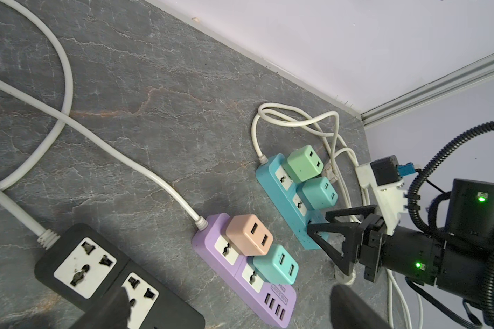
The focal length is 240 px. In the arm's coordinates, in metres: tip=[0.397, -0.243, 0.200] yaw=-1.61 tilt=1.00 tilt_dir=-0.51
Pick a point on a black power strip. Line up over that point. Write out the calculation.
Black power strip: pixel (84, 266)
Spot straight below the gripper: (114, 283)
Gap right in the picture ≈ -0.033 m
Gap up in the picture ≈ 0.014 m
Picture right, in the arm's axes = (cos(yaw), sin(yaw)) = (cos(-1.61), sin(-1.61)) = (-0.039, -0.999)
Picture up, in the arm's axes = (-sin(yaw), cos(yaw)) = (0.999, -0.039)
Move = gap right × picture right + gap up × picture up = -0.033 × (-0.039, -0.999) + 0.014 × (0.999, -0.039) = (0.015, 0.032) m
Goal = tip + move = (0.397, -0.243) + (0.015, 0.032) = (0.412, -0.211) m
Distance to move = √(0.015² + 0.032²) = 0.035 m
Lined up to begin with (within 0.02 m)? 0.035 ≥ 0.02, so no
